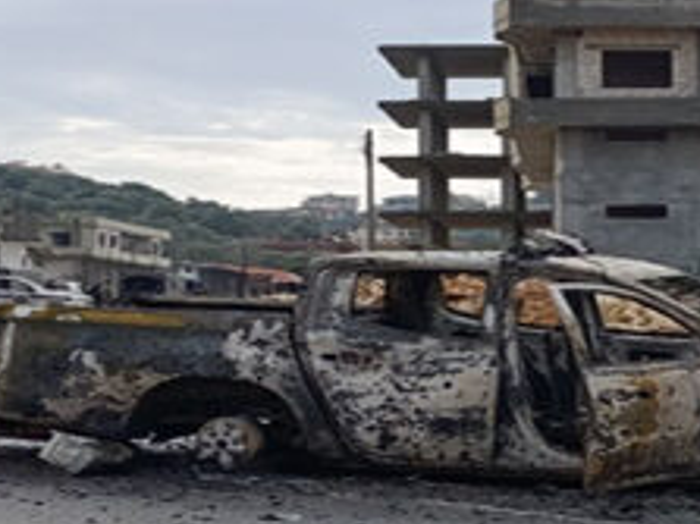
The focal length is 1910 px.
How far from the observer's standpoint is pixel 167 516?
1104 cm

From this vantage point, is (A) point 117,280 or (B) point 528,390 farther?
(A) point 117,280

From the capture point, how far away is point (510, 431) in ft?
38.9

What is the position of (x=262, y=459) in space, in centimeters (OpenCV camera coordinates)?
(-58, 132, 1284)

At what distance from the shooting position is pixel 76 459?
508 inches

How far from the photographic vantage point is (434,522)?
1082 cm

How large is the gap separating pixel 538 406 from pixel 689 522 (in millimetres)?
1467

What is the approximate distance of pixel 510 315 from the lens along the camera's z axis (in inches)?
471

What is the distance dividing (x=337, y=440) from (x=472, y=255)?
1.51 m

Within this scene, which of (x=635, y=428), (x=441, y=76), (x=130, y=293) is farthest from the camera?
(x=441, y=76)

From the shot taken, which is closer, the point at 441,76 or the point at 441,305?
the point at 441,305

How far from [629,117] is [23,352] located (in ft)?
129

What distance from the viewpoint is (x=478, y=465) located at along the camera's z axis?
12.0m

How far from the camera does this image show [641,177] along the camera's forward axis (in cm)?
5185

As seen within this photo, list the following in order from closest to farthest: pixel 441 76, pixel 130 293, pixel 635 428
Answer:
1. pixel 635 428
2. pixel 130 293
3. pixel 441 76

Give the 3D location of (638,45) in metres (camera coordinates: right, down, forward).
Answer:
(7.74, -5.83, 51.17)

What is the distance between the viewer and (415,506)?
11460mm

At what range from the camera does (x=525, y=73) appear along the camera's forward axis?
183ft

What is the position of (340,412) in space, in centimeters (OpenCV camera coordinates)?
(-6, 97, 1230)

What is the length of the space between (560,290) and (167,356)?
267cm

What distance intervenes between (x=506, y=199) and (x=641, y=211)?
2033 cm

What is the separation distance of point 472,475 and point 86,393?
2.66m

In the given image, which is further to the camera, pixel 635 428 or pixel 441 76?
pixel 441 76
